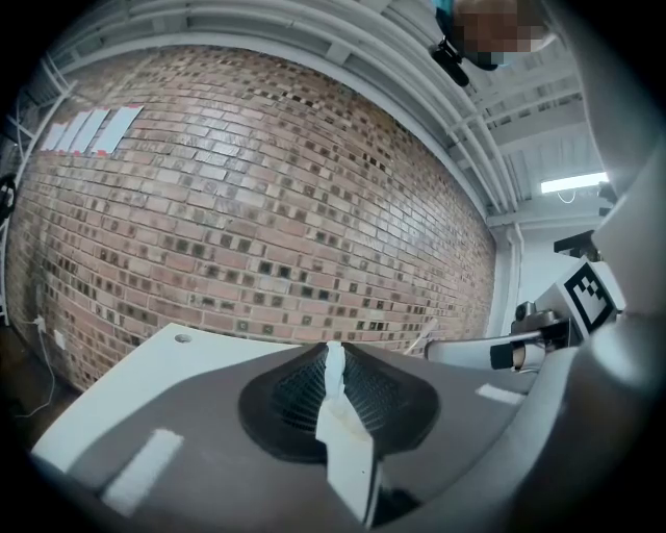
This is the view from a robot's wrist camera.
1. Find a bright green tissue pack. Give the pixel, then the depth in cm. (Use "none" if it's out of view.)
none
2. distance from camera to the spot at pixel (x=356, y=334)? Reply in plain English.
74.0 cm from the camera.
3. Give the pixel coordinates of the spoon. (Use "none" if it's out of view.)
none
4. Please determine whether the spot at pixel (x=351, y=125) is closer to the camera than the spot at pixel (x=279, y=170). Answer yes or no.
No.
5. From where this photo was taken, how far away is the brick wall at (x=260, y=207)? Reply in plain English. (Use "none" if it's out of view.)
55.3 cm.
